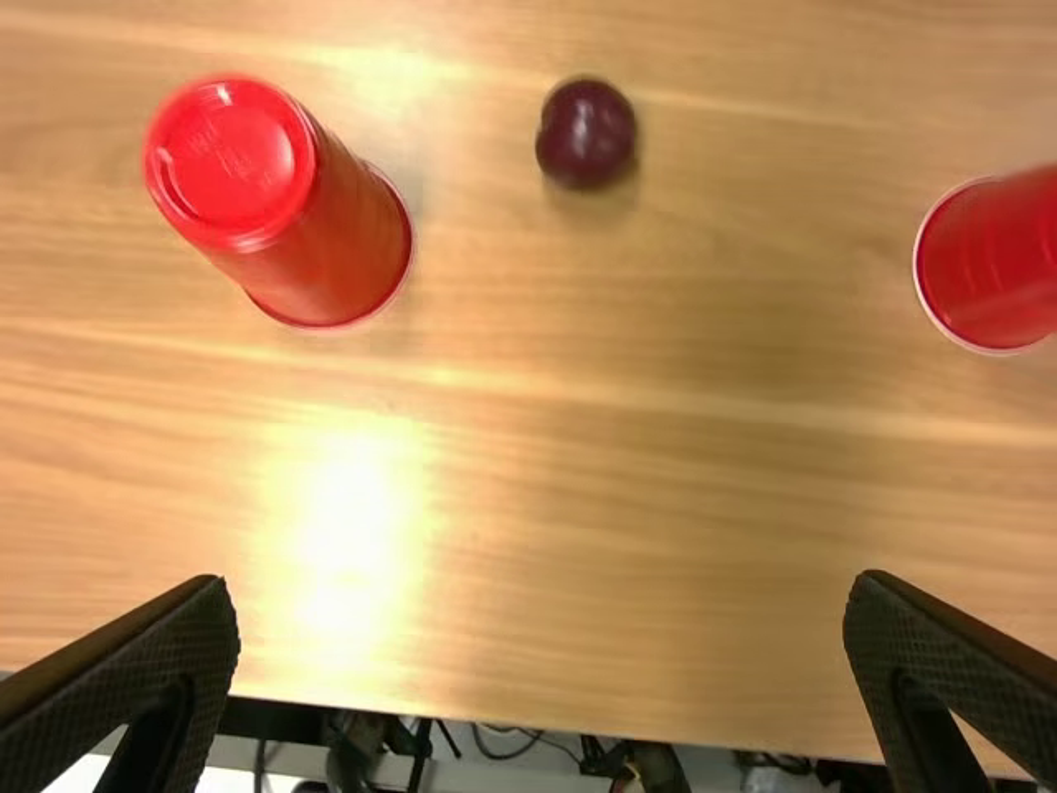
What's the actual width across the small dark purple ball @ (587,134)?
(a) 0.106m
(b) 0.049m
(c) 0.229m
(d) 0.022m
(b)

